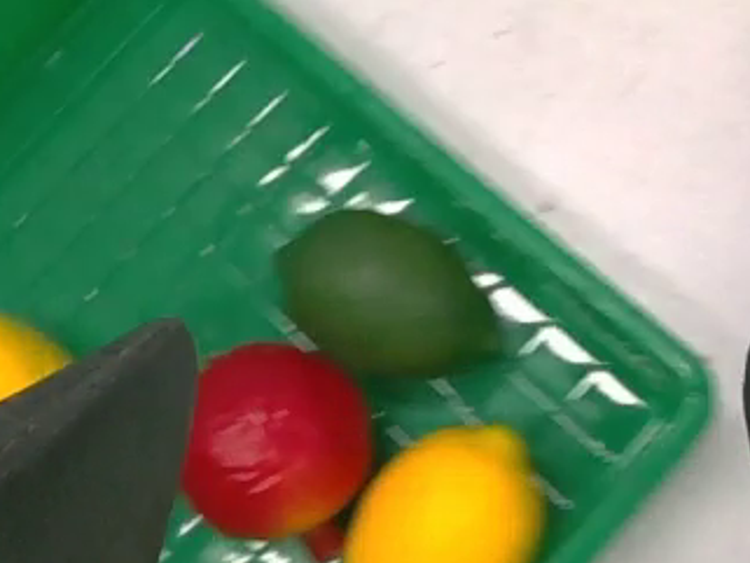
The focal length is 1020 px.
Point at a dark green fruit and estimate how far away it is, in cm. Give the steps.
Pixel: (386, 302)
Edge pixels: (286, 294), (484, 294)
Size in the image = 484 − 286 = 198 px
Real size ≈ 7.7 cm
Depth = focal length × real size ÷ size in the image = 1020 × 7.7 ÷ 198 = 39.7 cm
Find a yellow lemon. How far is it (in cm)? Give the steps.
Pixel: (447, 522)
Edge pixels: (349, 538), (540, 538)
Size in the image = 540 − 349 = 191 px
Real size ≈ 6.9 cm
Depth = focal length × real size ÷ size in the image = 1020 × 6.9 ÷ 191 = 36.8 cm
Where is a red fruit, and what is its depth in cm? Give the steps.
Pixel: (276, 463)
Edge pixels: (276, 344), (276, 536)
Size in the image = 536 − 344 = 192 px
Real size ≈ 7.0 cm
Depth = focal length × real size ÷ size in the image = 1020 × 7.0 ÷ 192 = 37.2 cm
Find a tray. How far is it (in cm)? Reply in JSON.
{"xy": [61, 167], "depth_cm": 48.5}
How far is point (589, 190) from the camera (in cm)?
44.5
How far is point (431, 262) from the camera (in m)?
0.388
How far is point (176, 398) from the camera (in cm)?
14.2
